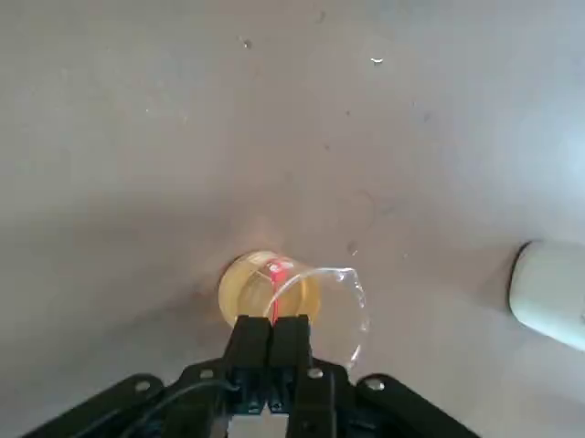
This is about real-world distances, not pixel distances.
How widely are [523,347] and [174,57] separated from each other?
57.0 centimetres

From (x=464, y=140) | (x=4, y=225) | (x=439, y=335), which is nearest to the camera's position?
(x=4, y=225)

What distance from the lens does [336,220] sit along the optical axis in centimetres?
32.4

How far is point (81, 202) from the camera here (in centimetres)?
22.9

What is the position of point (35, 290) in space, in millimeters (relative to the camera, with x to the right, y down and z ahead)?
(-166, 43, 223)

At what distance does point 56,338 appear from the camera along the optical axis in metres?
0.232

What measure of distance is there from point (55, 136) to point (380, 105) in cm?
26.1

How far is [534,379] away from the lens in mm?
530

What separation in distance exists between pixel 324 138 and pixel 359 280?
141 mm

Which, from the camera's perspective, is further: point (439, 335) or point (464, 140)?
point (439, 335)

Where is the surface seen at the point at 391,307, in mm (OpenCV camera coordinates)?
(101, 90, 372)

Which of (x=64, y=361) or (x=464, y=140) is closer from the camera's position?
(x=64, y=361)

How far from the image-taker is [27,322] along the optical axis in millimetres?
224

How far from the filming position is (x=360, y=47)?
311mm

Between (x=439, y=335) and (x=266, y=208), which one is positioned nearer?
(x=266, y=208)

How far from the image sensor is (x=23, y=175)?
21.3 centimetres

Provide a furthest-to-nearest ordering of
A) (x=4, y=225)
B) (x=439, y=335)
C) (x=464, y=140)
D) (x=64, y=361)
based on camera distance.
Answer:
(x=439, y=335)
(x=464, y=140)
(x=64, y=361)
(x=4, y=225)

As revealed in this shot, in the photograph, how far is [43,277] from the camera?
0.225 metres

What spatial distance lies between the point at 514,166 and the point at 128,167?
435mm

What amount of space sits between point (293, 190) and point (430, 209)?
16.6 centimetres

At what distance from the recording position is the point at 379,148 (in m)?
0.336

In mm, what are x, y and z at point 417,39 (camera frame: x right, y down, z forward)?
(118, -178, 340)

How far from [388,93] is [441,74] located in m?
0.075
